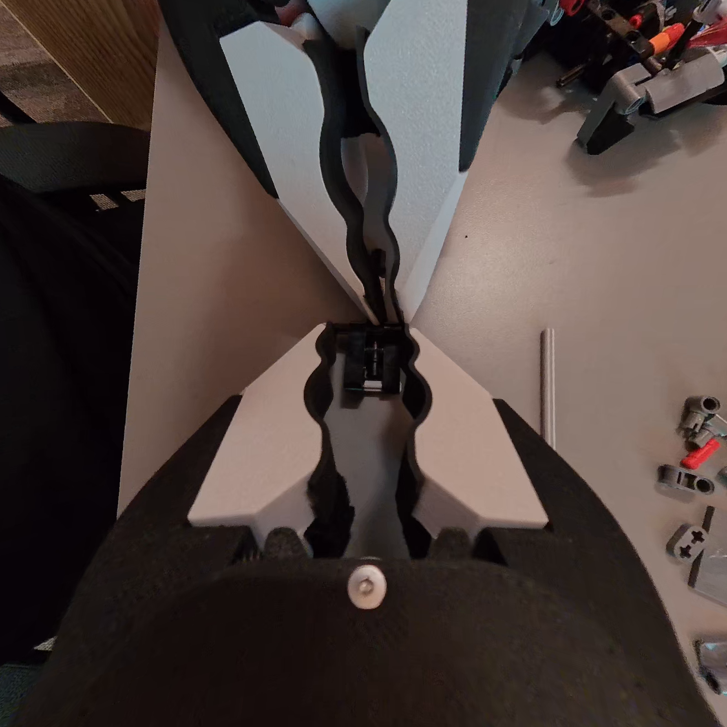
> Okay, how far behind pixel <169, 491> does pixel <630, 226> sit?
3.4 inches
> Does pixel <114, 450> lie beyond 3 inches of the camera? (yes/no)
Yes
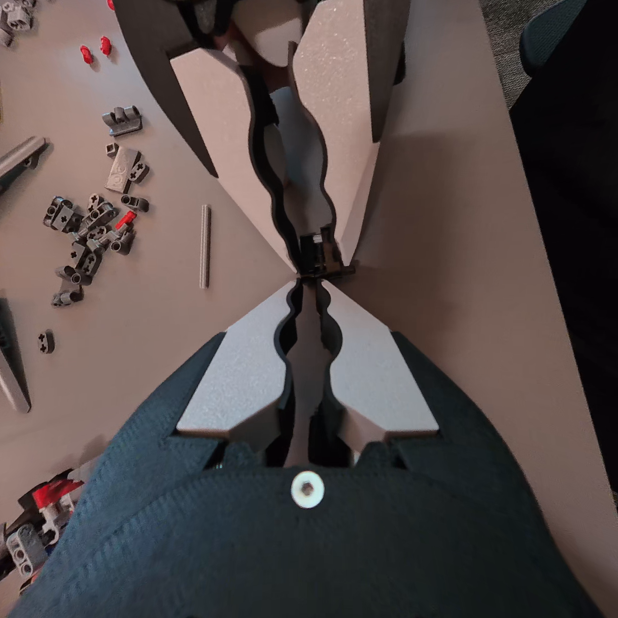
> Does pixel <437, 304> lie beyond 3 inches of the camera? (yes/no)
Yes
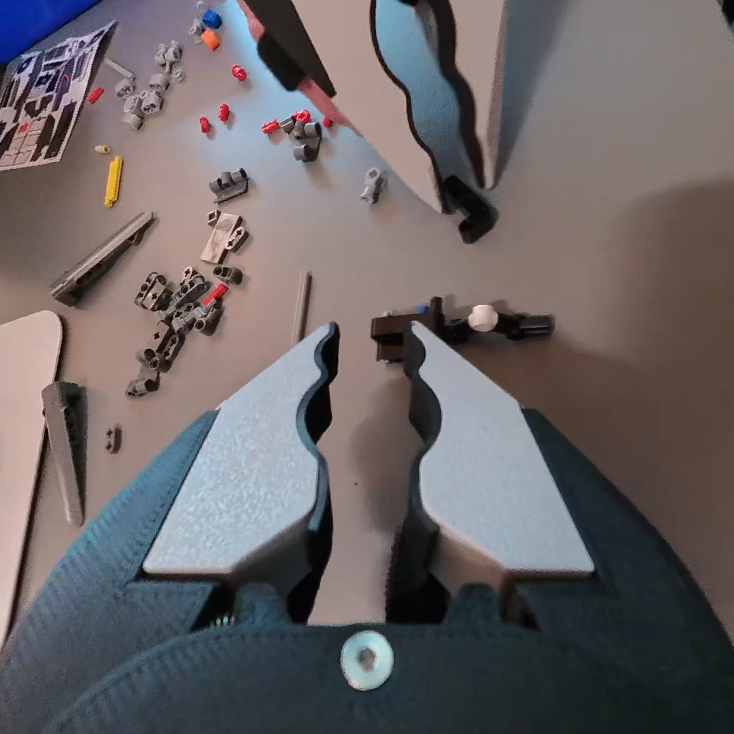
> Does pixel <512, 344> lie beyond 10 inches of the camera? (yes/no)
No
